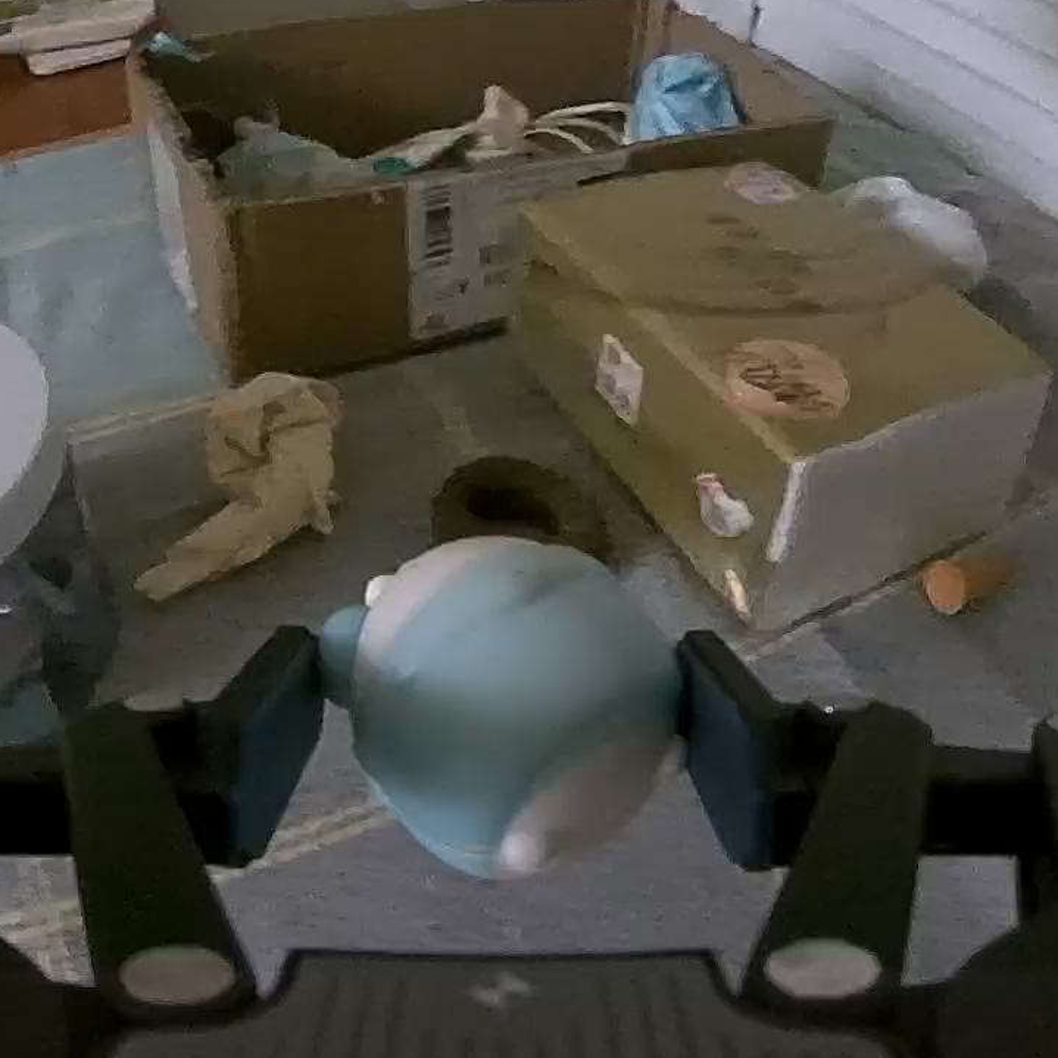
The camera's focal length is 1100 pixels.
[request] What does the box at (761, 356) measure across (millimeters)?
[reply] 142 millimeters
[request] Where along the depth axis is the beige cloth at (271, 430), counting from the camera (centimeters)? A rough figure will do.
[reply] 28 centimeters
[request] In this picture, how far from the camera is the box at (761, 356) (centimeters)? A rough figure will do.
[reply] 26 centimeters
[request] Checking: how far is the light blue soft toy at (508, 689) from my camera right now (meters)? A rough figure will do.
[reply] 0.12 meters
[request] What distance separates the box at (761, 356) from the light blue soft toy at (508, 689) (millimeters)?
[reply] 158 millimeters
